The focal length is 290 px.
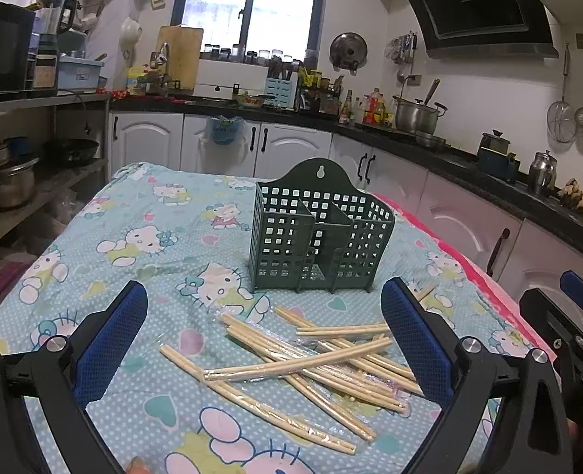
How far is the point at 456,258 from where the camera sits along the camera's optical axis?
1.779 ft

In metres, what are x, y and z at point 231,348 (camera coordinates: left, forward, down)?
(0.056, 0.265, 0.111)

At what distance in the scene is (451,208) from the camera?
735 millimetres

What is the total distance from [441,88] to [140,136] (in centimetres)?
173.9

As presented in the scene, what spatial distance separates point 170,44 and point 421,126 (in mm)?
1664

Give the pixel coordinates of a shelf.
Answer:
(18, 104)

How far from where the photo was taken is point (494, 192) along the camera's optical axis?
569mm

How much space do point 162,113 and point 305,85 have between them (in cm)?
102.3

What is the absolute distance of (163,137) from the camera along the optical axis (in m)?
1.339

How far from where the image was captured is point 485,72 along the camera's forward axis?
3.354 feet

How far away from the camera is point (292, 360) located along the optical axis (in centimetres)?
25.1

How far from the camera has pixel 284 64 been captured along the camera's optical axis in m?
1.809

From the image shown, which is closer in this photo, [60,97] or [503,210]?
[503,210]

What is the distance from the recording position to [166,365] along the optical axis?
0.733ft

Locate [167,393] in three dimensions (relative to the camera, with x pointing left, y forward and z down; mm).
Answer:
(98, 198, 133)

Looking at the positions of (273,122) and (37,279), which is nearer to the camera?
(37,279)

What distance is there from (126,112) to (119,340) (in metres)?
1.553

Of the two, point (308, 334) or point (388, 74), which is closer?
point (308, 334)
